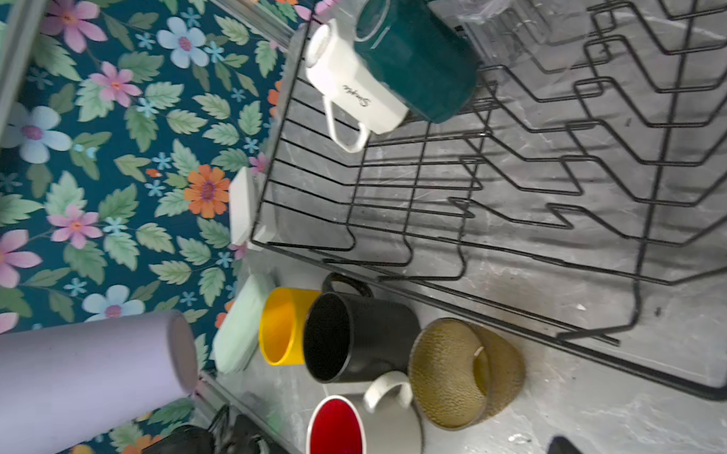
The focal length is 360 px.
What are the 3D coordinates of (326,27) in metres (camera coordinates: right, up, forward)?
(-0.035, 0.194, 0.390)

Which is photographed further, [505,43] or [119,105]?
[119,105]

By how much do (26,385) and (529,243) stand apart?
0.36m

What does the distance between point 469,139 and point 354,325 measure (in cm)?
21.4

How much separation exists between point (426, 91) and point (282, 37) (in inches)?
26.22

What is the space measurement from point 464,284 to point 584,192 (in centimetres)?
13.0

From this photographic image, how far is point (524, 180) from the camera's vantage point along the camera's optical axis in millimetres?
320

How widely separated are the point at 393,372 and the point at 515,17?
0.947 feet

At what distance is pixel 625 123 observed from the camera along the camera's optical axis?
26.8 cm

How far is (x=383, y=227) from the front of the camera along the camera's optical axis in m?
0.45

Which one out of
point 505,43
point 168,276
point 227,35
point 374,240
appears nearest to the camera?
point 505,43

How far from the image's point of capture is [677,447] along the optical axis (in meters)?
0.20

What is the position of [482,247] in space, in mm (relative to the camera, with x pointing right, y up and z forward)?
(118, -20, 337)

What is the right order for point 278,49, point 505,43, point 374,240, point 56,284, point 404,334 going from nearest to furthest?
point 505,43 → point 404,334 → point 374,240 → point 56,284 → point 278,49

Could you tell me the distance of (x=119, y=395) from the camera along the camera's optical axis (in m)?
0.24

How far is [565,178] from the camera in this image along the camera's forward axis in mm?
293

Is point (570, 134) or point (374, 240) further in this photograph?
point (374, 240)

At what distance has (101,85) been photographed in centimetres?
69.4

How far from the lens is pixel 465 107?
38.8cm

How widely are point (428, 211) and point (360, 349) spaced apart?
162 mm

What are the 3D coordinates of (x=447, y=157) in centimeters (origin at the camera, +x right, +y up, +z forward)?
(9.6, 7.2, 39.6)

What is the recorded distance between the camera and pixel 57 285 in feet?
2.12

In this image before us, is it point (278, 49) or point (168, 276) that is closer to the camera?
point (168, 276)
